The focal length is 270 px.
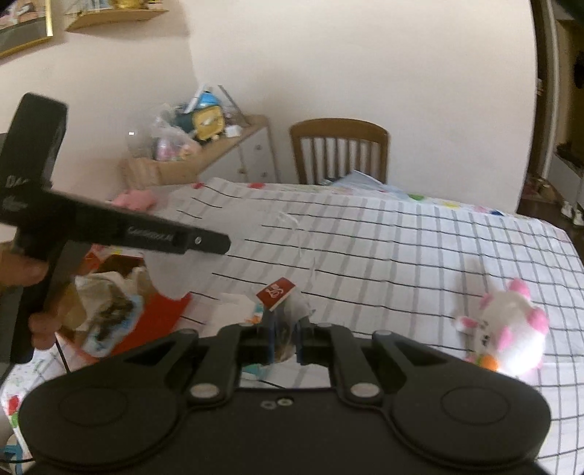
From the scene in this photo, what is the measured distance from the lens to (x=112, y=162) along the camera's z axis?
0.817 meters

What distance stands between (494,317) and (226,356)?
0.289m

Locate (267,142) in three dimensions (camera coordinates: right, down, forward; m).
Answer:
(-0.088, -0.511, 1.232)

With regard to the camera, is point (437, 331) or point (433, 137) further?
point (433, 137)

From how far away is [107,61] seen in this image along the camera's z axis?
0.661 metres

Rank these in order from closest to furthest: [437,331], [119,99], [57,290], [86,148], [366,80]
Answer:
[57,290] < [437,331] < [86,148] < [119,99] < [366,80]

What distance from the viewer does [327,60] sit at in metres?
0.941

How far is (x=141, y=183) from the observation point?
0.829 meters

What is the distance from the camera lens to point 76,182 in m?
0.686

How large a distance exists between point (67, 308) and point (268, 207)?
473 mm

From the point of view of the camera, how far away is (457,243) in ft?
1.331

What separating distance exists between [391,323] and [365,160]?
36.41 inches

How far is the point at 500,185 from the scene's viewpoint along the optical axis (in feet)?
3.219

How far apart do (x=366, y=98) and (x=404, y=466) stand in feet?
4.033

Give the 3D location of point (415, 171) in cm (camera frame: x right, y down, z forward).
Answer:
(60.0, -36.2, 112.7)

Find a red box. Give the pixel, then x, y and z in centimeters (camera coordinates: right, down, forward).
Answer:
[120, 311], at (-21.8, 8.1, 30.4)

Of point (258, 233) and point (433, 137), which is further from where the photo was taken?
point (433, 137)

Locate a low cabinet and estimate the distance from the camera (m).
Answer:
(219, 154), 0.892 m

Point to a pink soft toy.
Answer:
[134,199]

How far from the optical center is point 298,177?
1.295 meters
